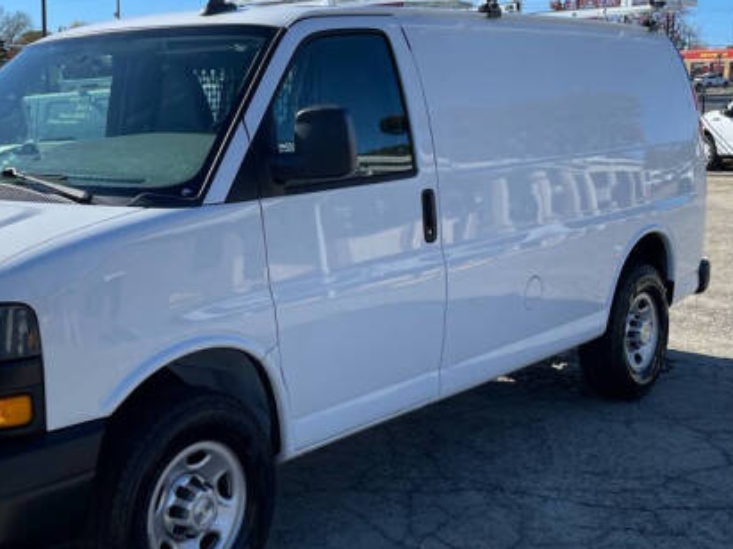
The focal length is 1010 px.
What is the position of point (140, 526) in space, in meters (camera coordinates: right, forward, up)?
(-0.71, 3.12, -0.79)

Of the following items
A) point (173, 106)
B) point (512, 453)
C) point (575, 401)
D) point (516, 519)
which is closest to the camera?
point (173, 106)

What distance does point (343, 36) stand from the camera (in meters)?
4.01

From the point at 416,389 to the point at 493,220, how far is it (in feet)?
2.91

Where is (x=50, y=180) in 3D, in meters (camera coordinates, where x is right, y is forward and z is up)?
(-1.13, 3.52, 0.34)

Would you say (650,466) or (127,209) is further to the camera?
(650,466)

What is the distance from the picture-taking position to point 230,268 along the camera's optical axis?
3.39 meters

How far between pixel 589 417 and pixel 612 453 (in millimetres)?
591

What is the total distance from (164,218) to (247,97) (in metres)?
0.63

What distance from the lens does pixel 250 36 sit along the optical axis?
12.3 ft

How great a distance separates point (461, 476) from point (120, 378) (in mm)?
2283

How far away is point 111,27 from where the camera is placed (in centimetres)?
420

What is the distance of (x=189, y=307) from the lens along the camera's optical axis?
10.7 ft

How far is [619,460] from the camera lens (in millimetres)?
5159

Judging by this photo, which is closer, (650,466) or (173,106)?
(173,106)

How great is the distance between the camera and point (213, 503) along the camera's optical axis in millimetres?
3476

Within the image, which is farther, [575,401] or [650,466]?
[575,401]

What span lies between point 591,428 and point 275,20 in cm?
300

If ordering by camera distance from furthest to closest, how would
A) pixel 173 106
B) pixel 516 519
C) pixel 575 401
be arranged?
pixel 575 401 → pixel 516 519 → pixel 173 106

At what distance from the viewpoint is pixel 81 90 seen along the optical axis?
4028 mm

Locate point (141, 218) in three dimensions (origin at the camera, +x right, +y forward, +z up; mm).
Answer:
(-712, 3146, 179)

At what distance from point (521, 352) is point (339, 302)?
147 cm

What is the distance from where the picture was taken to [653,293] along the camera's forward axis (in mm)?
6261
